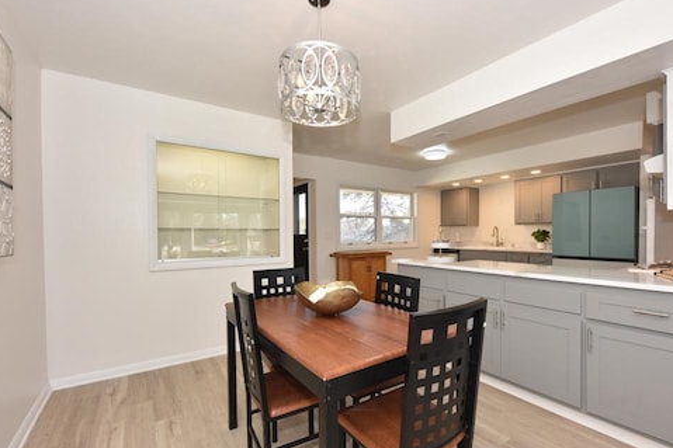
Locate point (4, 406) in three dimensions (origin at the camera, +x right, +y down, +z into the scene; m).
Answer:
(-1.72, 0.95, 1.76)

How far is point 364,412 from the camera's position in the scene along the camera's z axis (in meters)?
1.37

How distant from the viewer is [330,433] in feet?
3.59

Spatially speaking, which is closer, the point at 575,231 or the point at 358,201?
the point at 575,231

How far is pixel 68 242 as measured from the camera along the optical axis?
2699mm

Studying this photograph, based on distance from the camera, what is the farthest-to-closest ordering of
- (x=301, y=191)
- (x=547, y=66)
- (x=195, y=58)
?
(x=301, y=191) > (x=195, y=58) > (x=547, y=66)

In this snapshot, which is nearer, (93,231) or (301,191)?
(93,231)

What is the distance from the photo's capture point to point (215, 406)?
231 cm

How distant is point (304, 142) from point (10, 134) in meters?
3.01

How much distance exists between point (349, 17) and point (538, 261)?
4.52 meters

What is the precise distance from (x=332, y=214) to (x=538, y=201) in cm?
321

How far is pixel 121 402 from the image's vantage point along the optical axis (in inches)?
94.0

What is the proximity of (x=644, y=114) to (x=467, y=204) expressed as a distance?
2.92 meters

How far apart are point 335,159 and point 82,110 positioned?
11.1 feet

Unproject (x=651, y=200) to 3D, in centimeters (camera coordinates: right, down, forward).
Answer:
(279, -21, 278)

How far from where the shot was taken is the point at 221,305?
333cm

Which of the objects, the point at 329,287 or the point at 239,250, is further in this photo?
the point at 239,250

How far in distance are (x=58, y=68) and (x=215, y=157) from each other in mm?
1297

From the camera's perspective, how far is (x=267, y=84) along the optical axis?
2846 millimetres

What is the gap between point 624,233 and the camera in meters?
3.62

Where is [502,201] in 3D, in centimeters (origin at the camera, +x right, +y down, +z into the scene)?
(296, -39, 570)

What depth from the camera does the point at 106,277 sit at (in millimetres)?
2833

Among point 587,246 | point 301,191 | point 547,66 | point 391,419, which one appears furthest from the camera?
point 301,191
